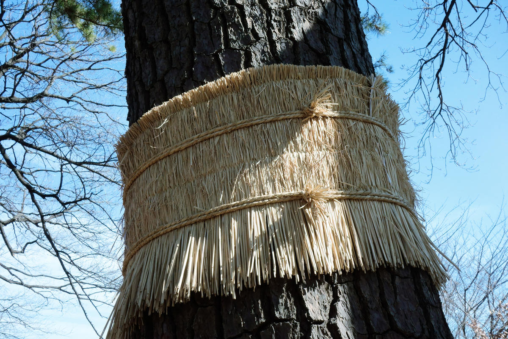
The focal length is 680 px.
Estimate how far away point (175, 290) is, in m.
1.581
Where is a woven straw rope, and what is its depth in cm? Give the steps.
Pixel: (266, 199)
Edges: (126, 254), (402, 198)
Size in the image = sqrt((402 - 126)^2 + (254 - 198)^2) = 282 px
True size: about 67.8 cm
Distance = focal length * true size / size in the image = 680 * 67.8 / 282 = 163.5 cm
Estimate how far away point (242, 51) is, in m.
1.865
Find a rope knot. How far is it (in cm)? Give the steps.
Pixel: (319, 104)
Edges: (305, 120), (331, 85)
Size in the image = sqrt((331 - 305)^2 + (120 - 85)^2) = 44 px
True size: about 10.9 cm
Distance = focal length * true size / size in the image = 680 * 10.9 / 44 = 168.5 cm
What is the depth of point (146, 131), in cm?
183.8
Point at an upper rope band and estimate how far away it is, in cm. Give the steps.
Pixel: (255, 121)
Edges: (125, 184), (383, 123)
Size in the image = sqrt((383 - 125)^2 + (184 - 123)^2) = 265 px
True size: about 66.7 cm
Distance = focal length * true size / size in the image = 680 * 66.7 / 265 = 171.2 cm
